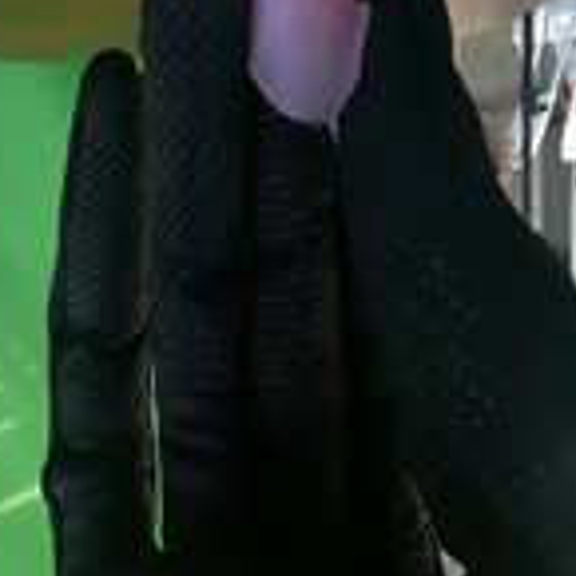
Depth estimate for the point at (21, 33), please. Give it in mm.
264
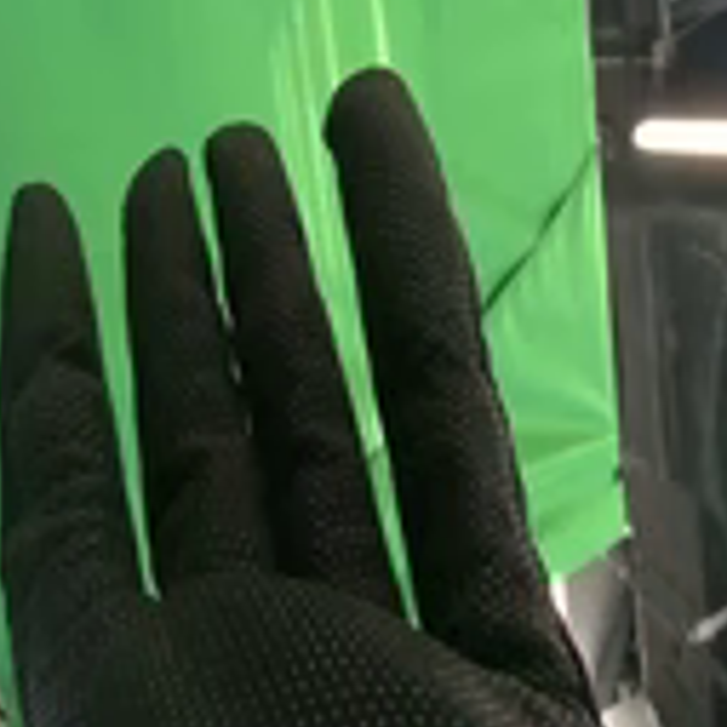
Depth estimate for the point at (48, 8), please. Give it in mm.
1206
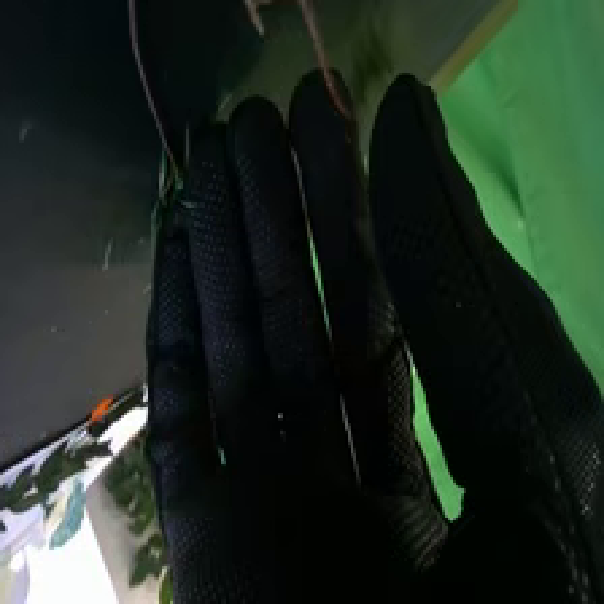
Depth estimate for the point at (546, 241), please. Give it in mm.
1119
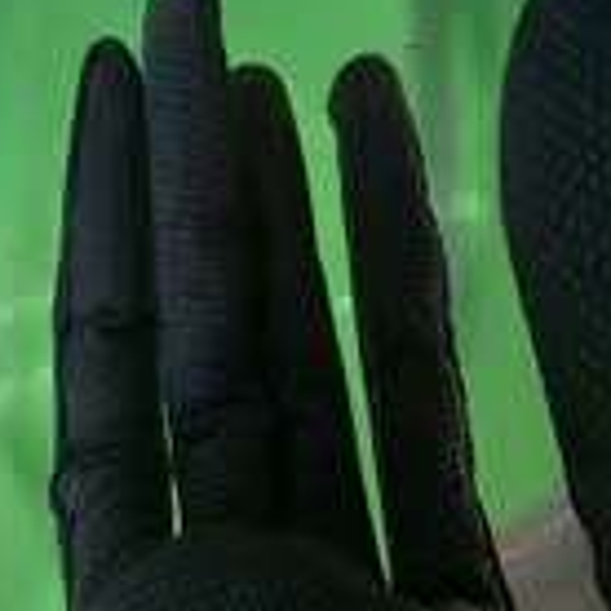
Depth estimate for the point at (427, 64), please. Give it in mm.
1261
